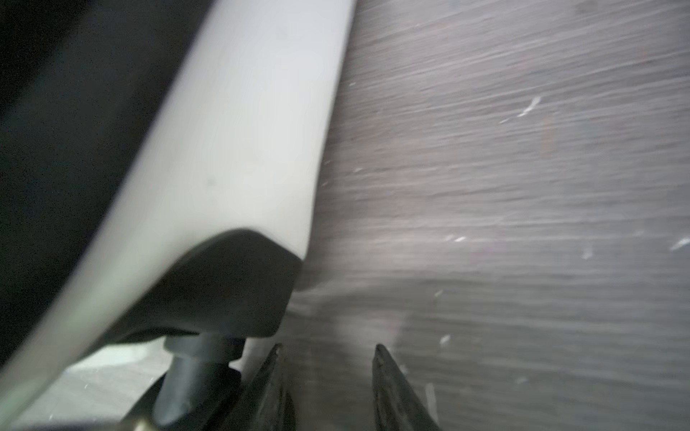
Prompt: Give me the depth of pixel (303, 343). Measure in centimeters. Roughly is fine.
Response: 12

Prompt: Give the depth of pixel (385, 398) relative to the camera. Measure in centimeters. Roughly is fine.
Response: 8

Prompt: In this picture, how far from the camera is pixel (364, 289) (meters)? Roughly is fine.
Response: 0.12

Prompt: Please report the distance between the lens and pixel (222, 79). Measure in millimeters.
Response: 69

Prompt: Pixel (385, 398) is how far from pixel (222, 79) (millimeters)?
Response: 103

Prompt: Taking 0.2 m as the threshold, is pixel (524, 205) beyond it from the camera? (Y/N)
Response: N

